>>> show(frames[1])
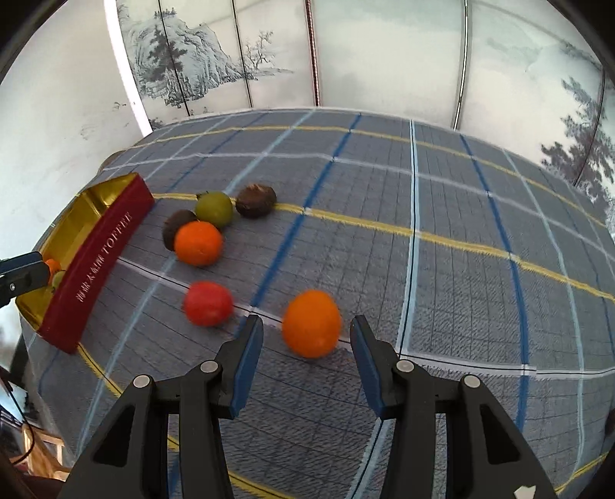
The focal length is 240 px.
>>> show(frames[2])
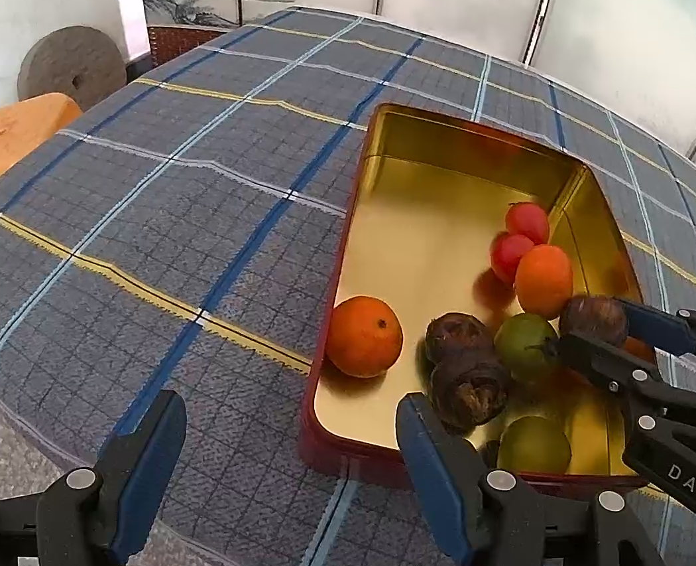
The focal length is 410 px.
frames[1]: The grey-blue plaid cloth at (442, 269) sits 167 millimetres from the camera.
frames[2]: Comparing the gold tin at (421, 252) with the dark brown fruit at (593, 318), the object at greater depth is the gold tin.
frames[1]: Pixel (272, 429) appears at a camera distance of 110 millimetres.
